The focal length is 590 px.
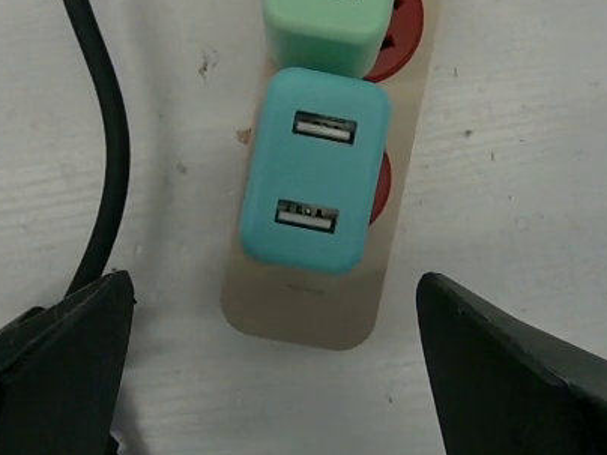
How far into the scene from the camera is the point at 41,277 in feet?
0.64

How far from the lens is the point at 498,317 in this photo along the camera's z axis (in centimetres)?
11.3

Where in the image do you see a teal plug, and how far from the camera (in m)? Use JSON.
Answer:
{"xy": [313, 173], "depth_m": 0.121}

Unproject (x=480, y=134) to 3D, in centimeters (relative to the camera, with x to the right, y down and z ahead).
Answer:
(5.8, -3.1, 19.5)

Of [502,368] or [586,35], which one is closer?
[502,368]

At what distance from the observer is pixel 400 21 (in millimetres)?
159

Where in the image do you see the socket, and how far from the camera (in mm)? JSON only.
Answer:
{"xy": [298, 311], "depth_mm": 181}

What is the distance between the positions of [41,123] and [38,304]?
2.39 inches

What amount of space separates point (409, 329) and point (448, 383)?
75mm

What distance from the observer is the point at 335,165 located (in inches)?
4.76

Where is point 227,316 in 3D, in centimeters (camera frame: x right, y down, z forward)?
(-2.3, 2.7, 18.2)

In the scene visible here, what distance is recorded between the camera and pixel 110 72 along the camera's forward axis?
0.574ft

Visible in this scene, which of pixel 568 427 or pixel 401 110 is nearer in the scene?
pixel 568 427

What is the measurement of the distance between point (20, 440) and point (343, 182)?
7.4cm

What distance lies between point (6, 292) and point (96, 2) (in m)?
0.10

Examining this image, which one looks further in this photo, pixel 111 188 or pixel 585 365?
pixel 111 188

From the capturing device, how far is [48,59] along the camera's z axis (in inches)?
7.50

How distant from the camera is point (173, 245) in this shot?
0.643ft

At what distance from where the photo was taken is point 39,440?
93 mm
